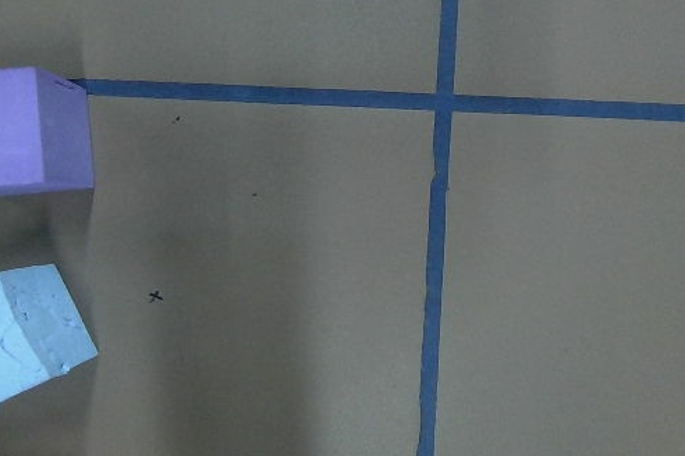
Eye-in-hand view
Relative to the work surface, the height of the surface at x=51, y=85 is 4.4 cm.
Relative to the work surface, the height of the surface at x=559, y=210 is 0.0 cm.
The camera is 38.0 cm above the work surface.
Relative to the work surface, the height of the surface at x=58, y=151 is 4.1 cm.
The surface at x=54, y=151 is 4.7 cm above the work surface.
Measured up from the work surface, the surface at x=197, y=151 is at 0.0 cm.
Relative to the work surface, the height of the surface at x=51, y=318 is 2.8 cm.
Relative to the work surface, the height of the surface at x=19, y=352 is 5.6 cm.
